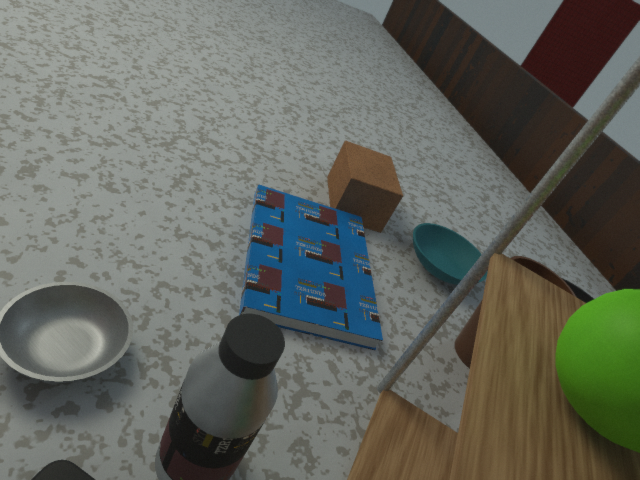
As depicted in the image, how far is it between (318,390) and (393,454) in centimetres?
7.3

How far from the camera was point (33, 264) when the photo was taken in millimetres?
369

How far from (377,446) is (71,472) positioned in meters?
0.204

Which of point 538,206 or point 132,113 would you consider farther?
point 132,113

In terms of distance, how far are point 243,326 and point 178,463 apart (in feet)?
0.313

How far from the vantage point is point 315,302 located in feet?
1.434

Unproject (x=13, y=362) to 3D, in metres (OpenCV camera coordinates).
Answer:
(-0.181, 0.072, 0.287)

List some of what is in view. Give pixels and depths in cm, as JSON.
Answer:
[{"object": "box", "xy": [364, 185], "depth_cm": 55.6}, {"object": "bottle", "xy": [222, 402], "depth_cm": 23.5}]

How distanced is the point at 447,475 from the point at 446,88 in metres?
1.126

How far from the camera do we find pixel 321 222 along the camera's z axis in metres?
0.539

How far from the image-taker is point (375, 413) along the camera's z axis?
1.255 ft

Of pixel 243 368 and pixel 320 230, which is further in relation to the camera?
pixel 320 230

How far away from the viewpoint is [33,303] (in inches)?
12.95

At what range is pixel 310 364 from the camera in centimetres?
40.1

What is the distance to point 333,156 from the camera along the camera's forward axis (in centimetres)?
71.1

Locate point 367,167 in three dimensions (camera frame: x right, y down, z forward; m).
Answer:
(0.057, -0.087, 0.585)

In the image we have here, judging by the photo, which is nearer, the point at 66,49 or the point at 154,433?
the point at 154,433

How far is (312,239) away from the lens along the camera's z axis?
50.8 cm
